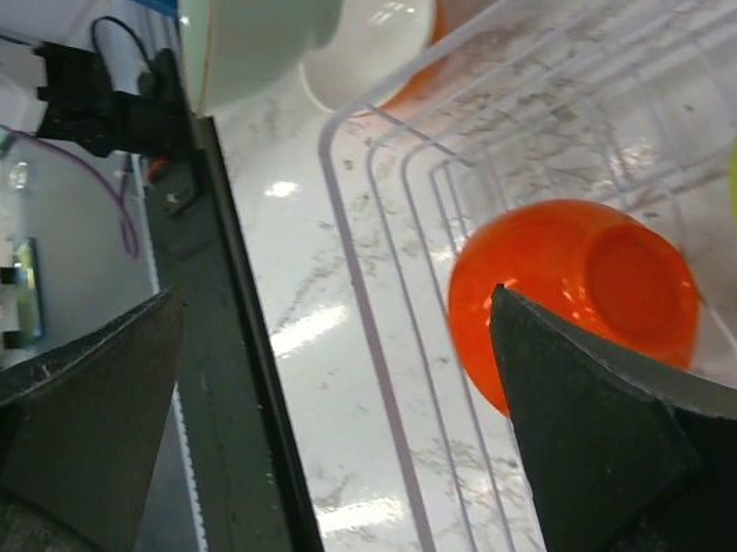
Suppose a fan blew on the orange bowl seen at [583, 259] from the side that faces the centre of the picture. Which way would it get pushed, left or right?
right
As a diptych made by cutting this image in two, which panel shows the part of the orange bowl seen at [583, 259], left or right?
right
